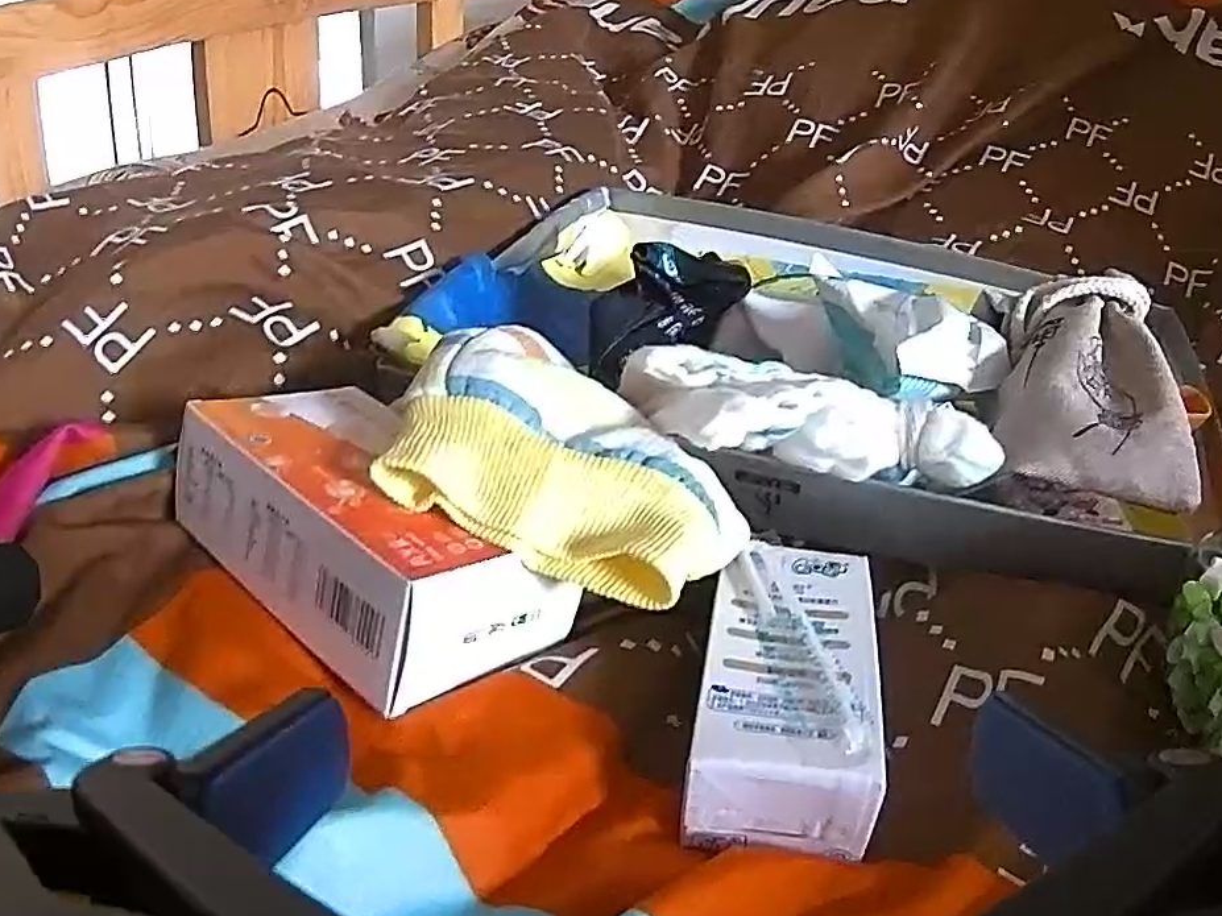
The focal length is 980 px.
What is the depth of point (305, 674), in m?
0.274
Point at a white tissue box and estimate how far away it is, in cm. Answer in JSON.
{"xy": [791, 769], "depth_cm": 24.4}
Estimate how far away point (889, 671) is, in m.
0.312
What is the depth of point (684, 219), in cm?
57.9
